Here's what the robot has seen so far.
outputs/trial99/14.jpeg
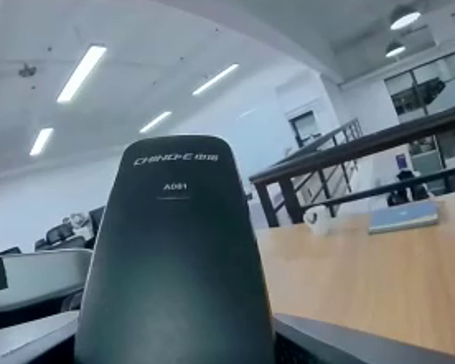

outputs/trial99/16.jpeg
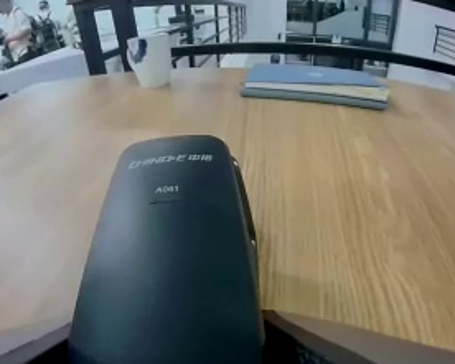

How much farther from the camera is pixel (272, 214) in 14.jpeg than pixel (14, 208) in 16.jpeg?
1.20 meters

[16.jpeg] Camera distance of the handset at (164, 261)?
0.08 meters

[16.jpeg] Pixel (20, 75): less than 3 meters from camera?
yes

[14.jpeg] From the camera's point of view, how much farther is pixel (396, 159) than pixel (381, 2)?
2.06 meters

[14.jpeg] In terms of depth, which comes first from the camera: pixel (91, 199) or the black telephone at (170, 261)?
the black telephone at (170, 261)

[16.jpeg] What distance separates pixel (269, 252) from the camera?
0.15 meters

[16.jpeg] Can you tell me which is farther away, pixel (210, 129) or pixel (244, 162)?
pixel (210, 129)

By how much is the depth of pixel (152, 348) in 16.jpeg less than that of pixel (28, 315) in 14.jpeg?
0.05 meters

